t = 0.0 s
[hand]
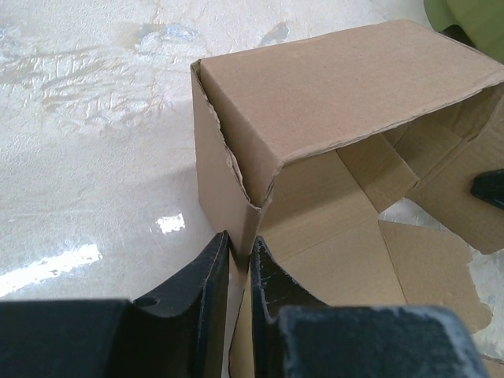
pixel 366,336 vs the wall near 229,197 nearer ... pixel 366,336
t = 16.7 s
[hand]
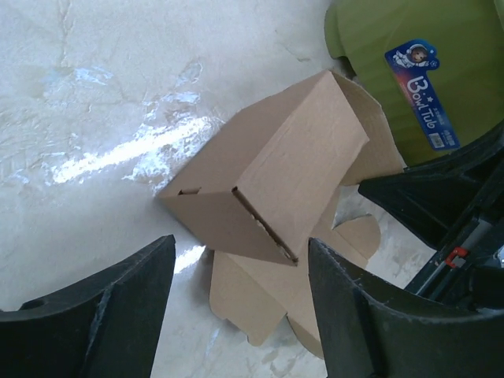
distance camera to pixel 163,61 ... 9.6 in
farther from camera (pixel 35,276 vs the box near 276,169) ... pixel 35,276
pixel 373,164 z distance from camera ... 10.1 in
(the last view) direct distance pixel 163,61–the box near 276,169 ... 5.8 in
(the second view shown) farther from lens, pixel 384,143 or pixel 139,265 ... pixel 384,143
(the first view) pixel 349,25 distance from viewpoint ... 10.4 in
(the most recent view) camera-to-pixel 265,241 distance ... 6.7 in
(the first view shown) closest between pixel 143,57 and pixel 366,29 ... pixel 366,29
